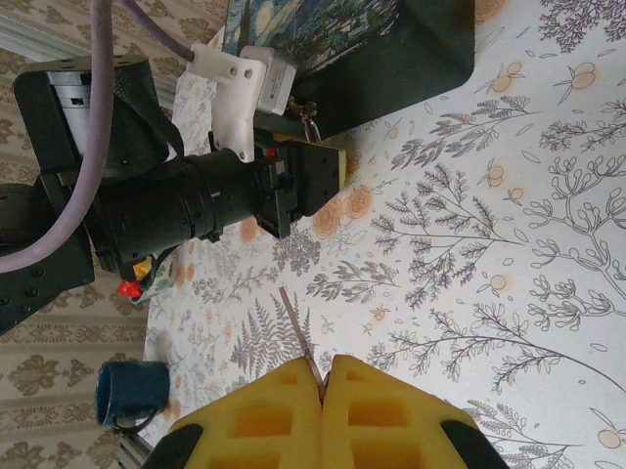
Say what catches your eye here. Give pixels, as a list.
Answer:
- key (299, 330)

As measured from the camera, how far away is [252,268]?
455 mm

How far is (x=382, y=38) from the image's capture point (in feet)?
0.735

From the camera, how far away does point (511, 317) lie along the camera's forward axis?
22.2cm

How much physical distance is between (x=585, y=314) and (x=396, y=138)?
0.602ft

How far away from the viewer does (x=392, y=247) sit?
0.298 metres

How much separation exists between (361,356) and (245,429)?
24.4 cm

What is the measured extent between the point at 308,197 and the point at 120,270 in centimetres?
14.4

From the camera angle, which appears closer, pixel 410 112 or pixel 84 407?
pixel 410 112

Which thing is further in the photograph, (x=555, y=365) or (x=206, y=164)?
(x=206, y=164)

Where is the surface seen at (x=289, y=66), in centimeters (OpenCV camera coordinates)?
(-1.8, -11.4, 26.0)

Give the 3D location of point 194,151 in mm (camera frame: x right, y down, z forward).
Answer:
(-214, -145, 670)

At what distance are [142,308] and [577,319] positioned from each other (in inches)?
30.95

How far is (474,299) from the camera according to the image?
24.0 centimetres

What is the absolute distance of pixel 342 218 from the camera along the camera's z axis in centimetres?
34.7

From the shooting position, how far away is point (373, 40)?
226 mm

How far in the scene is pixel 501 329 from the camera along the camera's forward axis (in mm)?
225

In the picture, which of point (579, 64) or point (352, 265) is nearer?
point (579, 64)
